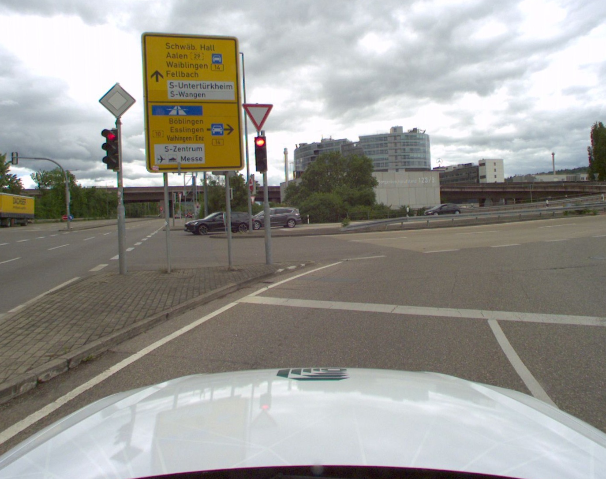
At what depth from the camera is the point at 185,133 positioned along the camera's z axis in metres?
12.1

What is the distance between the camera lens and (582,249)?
13.4m

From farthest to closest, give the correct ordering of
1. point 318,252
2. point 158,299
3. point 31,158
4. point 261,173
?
point 31,158 > point 318,252 > point 261,173 > point 158,299

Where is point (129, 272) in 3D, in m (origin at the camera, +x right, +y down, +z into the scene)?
(-4.09, 0.74, 10.21)

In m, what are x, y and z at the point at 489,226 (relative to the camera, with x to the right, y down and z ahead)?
(11.52, -0.87, 26.39)

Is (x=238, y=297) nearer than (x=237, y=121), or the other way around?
(x=238, y=297)

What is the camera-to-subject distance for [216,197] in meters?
61.8

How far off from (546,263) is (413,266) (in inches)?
129

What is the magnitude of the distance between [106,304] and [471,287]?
6.13 metres

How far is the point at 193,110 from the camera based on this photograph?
9997mm

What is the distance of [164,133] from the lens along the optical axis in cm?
991

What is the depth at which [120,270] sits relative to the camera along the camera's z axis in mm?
11764

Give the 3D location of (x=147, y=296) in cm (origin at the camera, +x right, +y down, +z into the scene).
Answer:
(-252, 89, 702)

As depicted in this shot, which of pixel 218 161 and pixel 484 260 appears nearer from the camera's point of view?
pixel 218 161

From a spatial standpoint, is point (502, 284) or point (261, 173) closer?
point (502, 284)

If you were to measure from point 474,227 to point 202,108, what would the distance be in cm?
2032

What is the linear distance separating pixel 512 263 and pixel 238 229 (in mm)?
19998

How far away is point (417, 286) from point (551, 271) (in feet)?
11.7

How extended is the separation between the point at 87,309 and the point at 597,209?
117 ft

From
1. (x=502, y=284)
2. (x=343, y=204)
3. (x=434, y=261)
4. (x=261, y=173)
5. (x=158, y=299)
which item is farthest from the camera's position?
(x=343, y=204)

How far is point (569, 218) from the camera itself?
28691 mm

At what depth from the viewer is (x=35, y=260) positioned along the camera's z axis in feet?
47.0

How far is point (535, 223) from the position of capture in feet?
87.9
